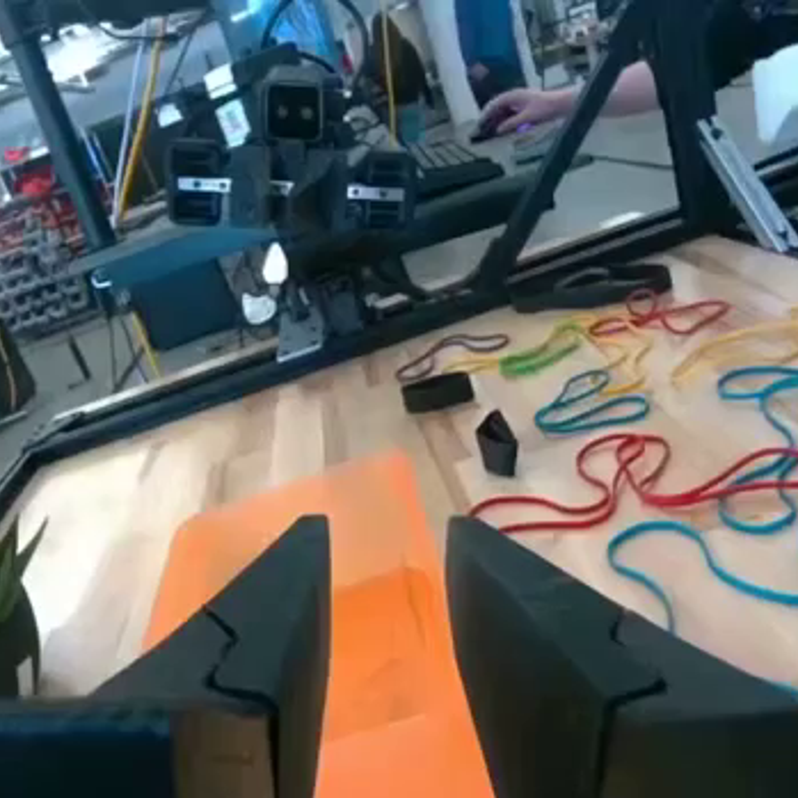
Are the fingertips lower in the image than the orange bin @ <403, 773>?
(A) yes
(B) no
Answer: (B) no
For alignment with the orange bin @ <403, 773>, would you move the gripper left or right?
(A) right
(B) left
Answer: (A) right
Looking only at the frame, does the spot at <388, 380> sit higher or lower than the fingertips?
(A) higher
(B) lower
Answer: (A) higher
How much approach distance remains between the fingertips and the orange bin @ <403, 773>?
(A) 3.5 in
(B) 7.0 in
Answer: (A) 3.5 in
